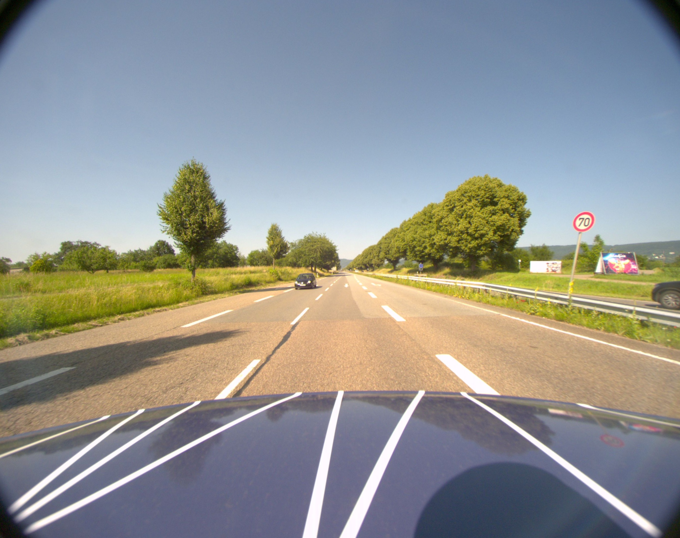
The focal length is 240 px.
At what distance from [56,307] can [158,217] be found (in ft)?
27.4

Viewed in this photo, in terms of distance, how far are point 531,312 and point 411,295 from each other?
6.65 metres

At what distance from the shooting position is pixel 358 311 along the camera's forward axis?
935cm

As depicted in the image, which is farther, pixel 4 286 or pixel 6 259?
pixel 6 259

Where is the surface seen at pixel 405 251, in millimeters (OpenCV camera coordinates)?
(19481, -6006, 72683)

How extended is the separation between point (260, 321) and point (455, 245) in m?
33.9

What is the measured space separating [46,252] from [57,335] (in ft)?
231

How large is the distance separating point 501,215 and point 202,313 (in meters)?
38.5

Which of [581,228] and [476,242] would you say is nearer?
[581,228]

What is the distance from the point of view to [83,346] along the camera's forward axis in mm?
6073

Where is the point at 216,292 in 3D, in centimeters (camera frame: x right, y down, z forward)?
(-997, 167, 1911)

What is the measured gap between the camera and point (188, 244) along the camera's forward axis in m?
16.7

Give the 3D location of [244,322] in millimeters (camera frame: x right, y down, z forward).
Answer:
(-3323, 1758, 8209)

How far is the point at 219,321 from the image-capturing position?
28.5ft

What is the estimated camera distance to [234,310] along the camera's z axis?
1114 centimetres

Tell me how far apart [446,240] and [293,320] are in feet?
111

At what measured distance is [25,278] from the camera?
48.3 ft

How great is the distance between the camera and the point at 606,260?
24.9 meters

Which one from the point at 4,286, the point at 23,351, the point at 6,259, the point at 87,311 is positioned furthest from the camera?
the point at 6,259

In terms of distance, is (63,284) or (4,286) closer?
(4,286)

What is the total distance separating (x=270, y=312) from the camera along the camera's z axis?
1023 centimetres

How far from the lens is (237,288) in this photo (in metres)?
23.6

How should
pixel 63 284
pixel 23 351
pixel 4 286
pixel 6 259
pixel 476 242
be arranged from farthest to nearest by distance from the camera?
pixel 6 259
pixel 476 242
pixel 63 284
pixel 4 286
pixel 23 351
